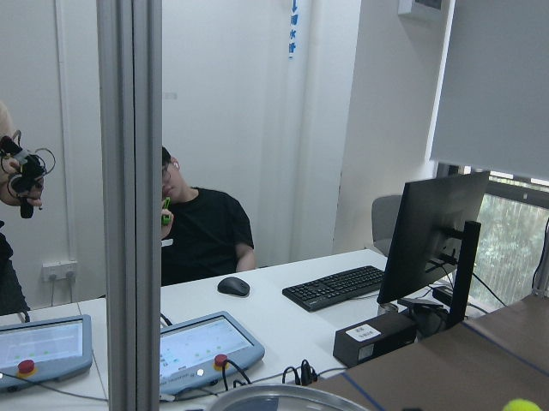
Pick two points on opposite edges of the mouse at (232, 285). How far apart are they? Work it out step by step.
Actual span ≈ 10.1 cm
Edge pixels: (218, 283), (249, 288)
Span in pixels = √((249 - 218)² + (288 - 283)²) = 31 px
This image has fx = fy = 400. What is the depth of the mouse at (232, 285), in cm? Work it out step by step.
Distance = focal length × actual span / span in pixels = 400 × 10.1 / 31 = 130.3 cm
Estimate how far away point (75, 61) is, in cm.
206.5
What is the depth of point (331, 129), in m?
2.378
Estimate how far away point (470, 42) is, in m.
2.531
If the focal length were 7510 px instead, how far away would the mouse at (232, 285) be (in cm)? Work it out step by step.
Distance = focal length × actual span / span in pixels = 7510 × 10.1 / 31 = 2446.8 cm
